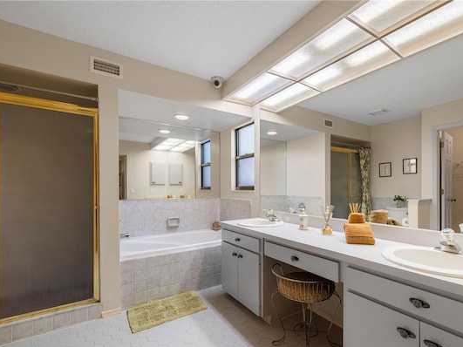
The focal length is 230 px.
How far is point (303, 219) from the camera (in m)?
2.072
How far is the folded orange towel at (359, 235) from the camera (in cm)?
152.4
